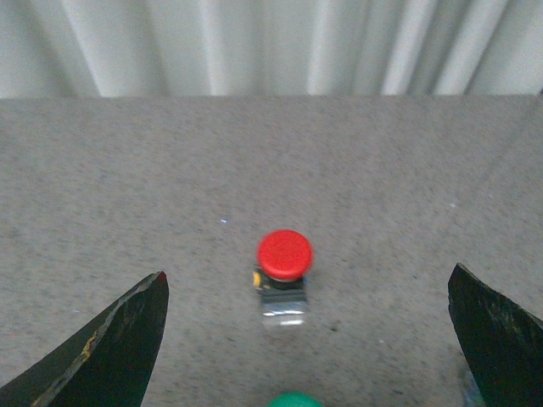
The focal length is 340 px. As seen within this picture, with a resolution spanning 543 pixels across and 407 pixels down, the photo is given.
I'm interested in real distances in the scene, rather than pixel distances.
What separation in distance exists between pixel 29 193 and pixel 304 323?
32.2 cm

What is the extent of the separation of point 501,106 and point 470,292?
0.519m

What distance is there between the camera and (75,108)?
0.475 meters

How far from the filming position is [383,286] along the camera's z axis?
0.291m

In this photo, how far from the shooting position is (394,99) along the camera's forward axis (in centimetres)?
49.7

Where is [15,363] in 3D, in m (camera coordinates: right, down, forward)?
(-0.188, 0.114, 0.247)

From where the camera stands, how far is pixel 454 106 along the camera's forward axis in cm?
48.7

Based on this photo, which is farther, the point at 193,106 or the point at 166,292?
the point at 193,106

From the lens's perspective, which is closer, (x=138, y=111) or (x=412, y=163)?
(x=412, y=163)

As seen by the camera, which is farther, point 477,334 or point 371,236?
point 371,236

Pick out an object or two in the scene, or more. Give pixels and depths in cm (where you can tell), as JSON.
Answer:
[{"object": "red button", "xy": [283, 276], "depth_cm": 21.4}, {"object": "green cap", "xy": [294, 400]}]

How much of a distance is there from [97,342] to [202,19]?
1.418 ft

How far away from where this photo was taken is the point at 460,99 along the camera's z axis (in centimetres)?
49.9

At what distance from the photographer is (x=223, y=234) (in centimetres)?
32.7

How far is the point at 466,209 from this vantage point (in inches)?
13.82

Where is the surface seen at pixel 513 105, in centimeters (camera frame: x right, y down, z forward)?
(35.4, -15.0, 49.0)

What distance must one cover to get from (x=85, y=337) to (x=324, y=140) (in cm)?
39.0

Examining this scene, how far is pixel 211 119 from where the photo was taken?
460 millimetres
